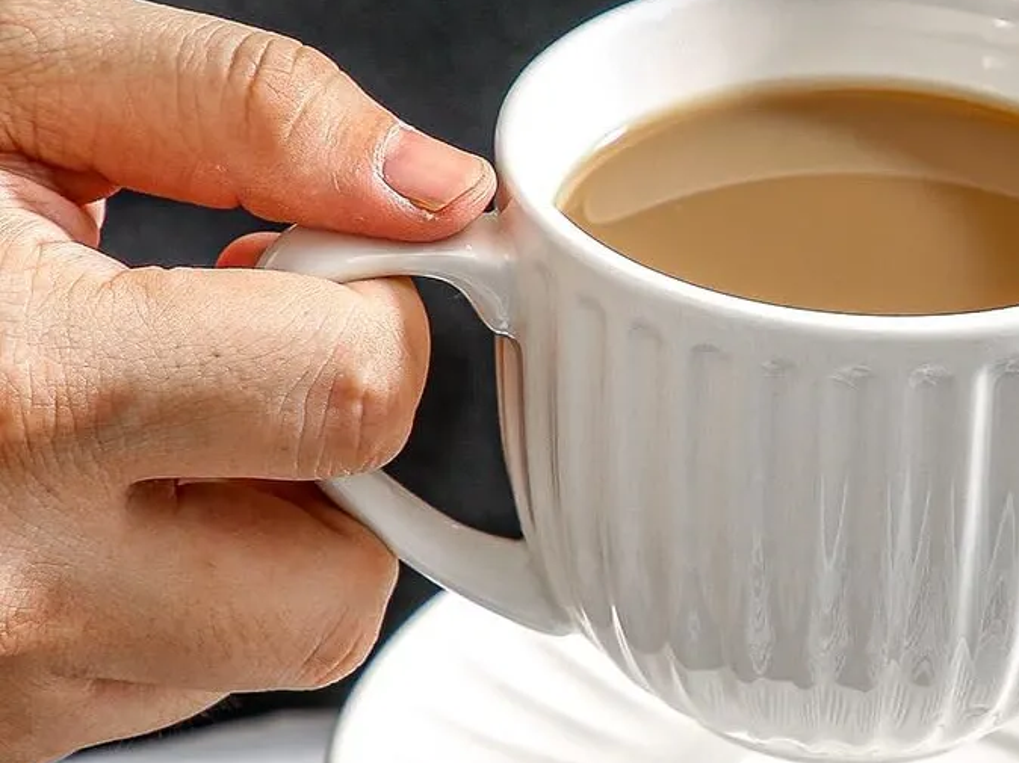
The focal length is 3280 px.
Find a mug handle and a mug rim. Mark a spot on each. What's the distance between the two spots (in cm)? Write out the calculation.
Mug handle: pixel (383, 493), depth ≈ 40.6 cm
Mug rim: pixel (901, 325), depth ≈ 36.3 cm
Difference across the image ≈ 6.7 cm
Depth difference = 40.6 − 36.3 = 4.3 cm
Total distance = √(difference across the image² + depth difference²) = √(6.7² + 4.3²) = 8.0 cm
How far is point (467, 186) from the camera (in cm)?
38.2
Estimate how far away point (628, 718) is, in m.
0.460
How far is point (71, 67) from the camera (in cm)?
38.8
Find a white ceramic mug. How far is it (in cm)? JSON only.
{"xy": [832, 426], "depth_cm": 36.9}
